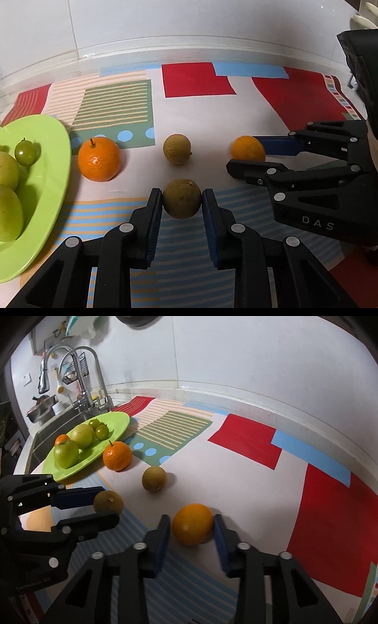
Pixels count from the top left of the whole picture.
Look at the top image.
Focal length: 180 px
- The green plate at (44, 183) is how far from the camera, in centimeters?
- about 13.5 cm
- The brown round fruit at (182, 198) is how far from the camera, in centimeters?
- about 11.0 cm
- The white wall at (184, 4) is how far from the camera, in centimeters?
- about 22.2 cm
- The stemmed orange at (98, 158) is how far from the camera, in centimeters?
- about 13.5 cm
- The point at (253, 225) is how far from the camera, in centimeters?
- about 13.5 cm
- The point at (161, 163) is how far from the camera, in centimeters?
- about 17.1 cm
